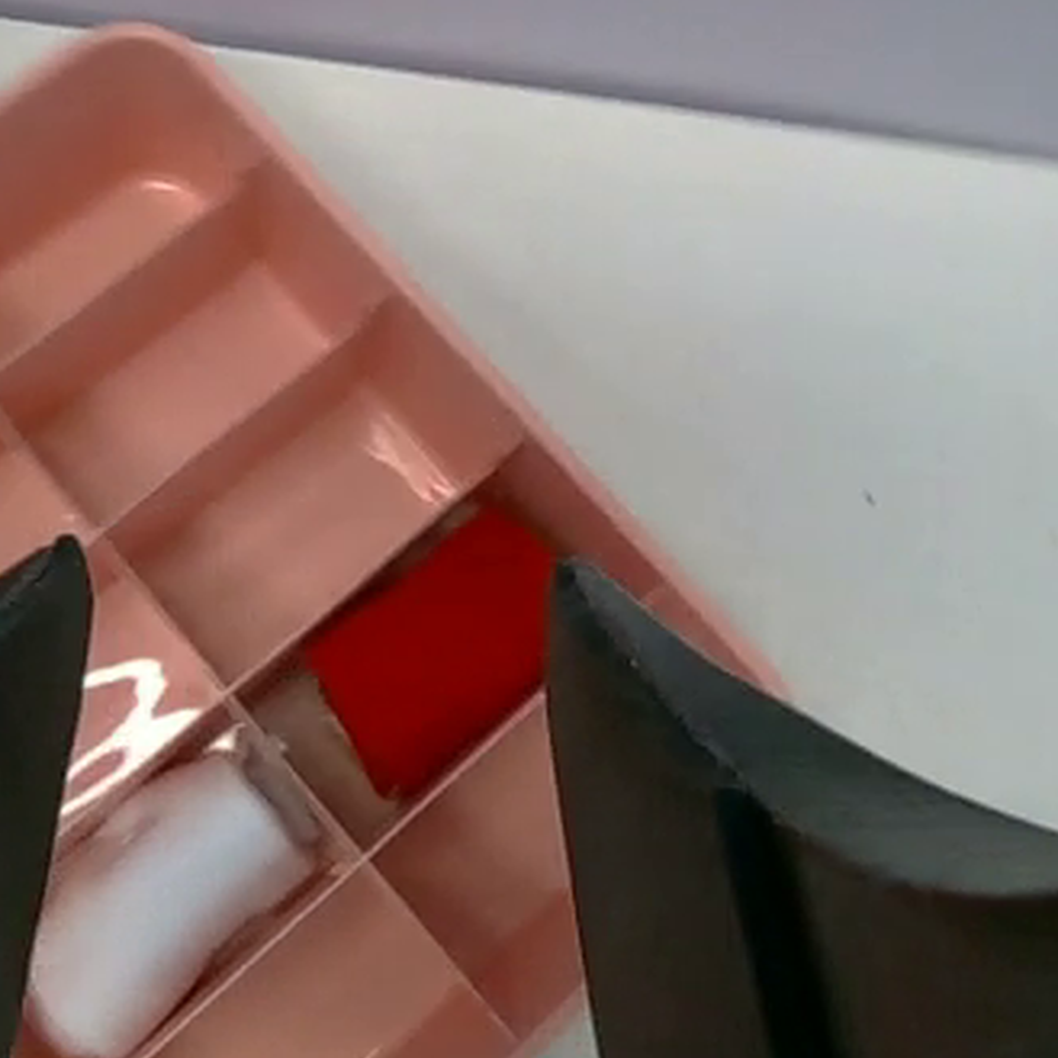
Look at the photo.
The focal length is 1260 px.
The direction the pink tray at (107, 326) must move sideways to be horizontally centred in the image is right.
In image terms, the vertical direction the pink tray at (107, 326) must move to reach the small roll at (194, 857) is down.
